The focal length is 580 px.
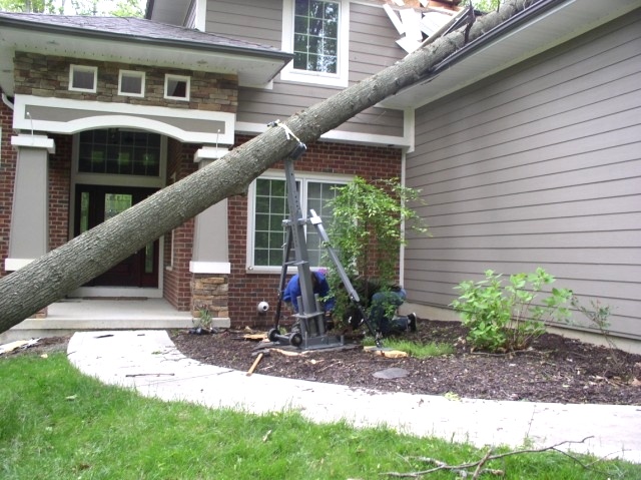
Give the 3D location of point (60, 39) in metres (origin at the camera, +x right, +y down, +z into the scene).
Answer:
(-3.36, -2.59, 7.55)

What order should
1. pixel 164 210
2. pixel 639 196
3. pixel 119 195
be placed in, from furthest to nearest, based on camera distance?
pixel 119 195
pixel 639 196
pixel 164 210

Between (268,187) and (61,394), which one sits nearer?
(61,394)

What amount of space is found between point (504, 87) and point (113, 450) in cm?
685

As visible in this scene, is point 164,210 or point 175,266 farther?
point 175,266

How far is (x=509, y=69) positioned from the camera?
26.3ft

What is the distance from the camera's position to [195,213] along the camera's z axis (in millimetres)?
4785

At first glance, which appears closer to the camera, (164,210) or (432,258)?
(164,210)

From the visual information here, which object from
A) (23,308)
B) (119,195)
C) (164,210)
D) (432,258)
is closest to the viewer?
(23,308)

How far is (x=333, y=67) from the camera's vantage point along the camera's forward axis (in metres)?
10.2

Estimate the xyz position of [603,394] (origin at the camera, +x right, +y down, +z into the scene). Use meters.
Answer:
(2.32, 1.26, 4.78)

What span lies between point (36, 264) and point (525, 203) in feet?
19.4

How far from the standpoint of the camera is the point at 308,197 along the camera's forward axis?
10.1m

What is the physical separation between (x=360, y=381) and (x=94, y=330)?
4.57 meters

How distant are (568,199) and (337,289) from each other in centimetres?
299

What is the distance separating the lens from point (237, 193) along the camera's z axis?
524cm

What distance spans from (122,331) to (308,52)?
5.55 metres

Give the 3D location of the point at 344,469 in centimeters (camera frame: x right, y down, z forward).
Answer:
(13, 127, 323)

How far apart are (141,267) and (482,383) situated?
866 centimetres

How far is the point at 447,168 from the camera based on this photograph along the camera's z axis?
9328 mm

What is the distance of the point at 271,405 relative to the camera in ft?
14.5

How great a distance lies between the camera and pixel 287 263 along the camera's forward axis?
6.95m

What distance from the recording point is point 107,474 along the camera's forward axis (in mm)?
3225
